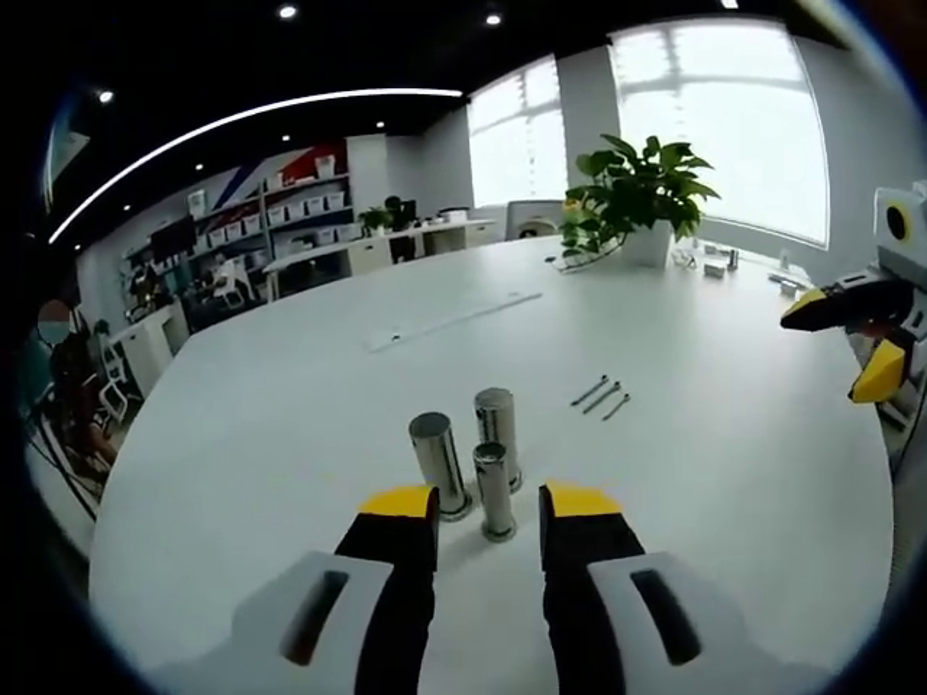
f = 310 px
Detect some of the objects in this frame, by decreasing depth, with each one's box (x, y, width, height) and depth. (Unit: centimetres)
white storage bin: [336, 223, 26, 20], 435.8 cm
white storage bin: [314, 227, 22, 19], 431.7 cm
white storage bin: [324, 191, 21, 19], 420.9 cm
white storage bin: [306, 197, 18, 19], 404.1 cm
white storage bin: [316, 155, 19, 25], 393.3 cm
white storage bin: [285, 200, 21, 22], 387.6 cm
white storage bin: [268, 206, 19, 21], 368.0 cm
green potted plant: [358, 207, 35, 29], 301.3 cm
white desk: [264, 220, 230, 81], 258.1 cm
green potted plant: [561, 135, 159, 131], 60.6 cm
silver metal cylinder: [474, 388, 49, 106], 14.6 cm
silver metal cylinder: [474, 442, 43, 101], 14.0 cm
silver metal cylinder: [408, 413, 64, 108], 13.3 cm

